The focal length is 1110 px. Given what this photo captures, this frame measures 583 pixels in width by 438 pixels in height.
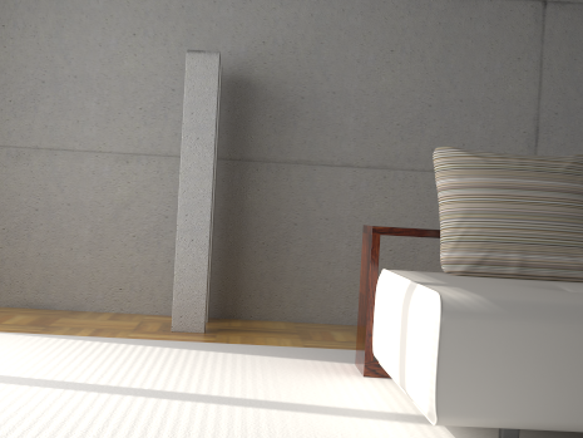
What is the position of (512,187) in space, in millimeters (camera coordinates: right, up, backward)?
(1013, 143, -5086)

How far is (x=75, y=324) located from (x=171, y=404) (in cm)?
265

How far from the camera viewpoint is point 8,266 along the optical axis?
24.7 feet

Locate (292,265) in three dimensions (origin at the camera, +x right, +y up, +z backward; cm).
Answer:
(1, -32, -762)

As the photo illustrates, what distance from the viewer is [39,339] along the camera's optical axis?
594cm

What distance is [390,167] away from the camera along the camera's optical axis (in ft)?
25.1

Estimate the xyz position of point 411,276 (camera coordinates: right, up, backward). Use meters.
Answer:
(0.51, -0.24, -4.65)

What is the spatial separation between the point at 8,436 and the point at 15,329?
113 inches

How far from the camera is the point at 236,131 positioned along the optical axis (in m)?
7.60

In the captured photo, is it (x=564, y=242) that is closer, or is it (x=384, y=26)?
(x=564, y=242)

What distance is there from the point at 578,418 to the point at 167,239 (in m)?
4.34

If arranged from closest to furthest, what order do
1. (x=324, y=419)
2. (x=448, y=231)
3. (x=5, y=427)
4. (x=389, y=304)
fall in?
(x=5, y=427) < (x=324, y=419) < (x=389, y=304) < (x=448, y=231)

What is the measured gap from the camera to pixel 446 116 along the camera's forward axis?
7.66 metres

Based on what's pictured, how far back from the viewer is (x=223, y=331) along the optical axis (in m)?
6.80

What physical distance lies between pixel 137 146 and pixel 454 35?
2307mm

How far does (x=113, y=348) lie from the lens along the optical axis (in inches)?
227

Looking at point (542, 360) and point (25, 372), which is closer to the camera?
point (542, 360)

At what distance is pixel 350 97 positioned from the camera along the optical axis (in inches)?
300

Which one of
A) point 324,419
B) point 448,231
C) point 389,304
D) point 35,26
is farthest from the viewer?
point 35,26

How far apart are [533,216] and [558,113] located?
288cm

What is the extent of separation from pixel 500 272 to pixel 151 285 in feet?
10.7

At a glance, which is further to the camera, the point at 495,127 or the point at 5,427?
the point at 495,127

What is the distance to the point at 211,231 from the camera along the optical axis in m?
7.24
